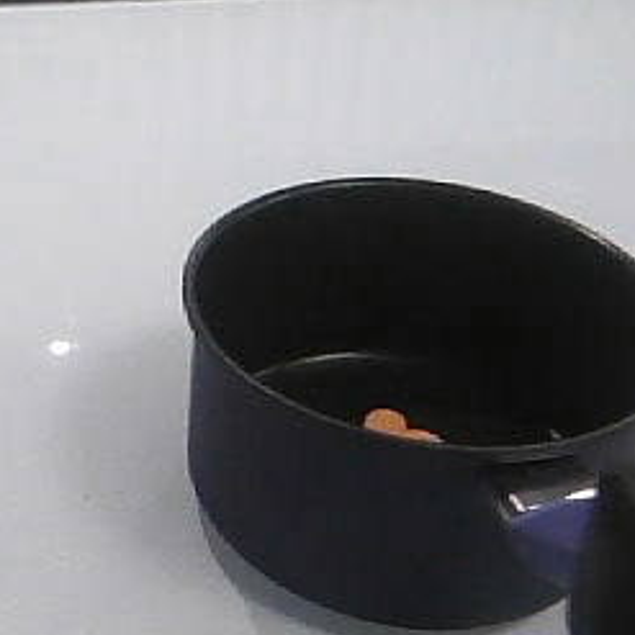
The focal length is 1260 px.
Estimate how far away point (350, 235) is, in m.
0.508
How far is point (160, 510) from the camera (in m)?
0.465
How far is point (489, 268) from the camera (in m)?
0.492
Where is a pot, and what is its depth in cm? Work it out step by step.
Position in the image: (466, 312)
Endpoints: (296, 592), (495, 194)
Size in the image = sqrt((495 - 296)^2 + (592 - 194)^2) = 445 px
True size ≈ 16.9 cm
Distance = focal length * true size / size in the image = 1260 * 16.9 / 445 = 47.9 cm
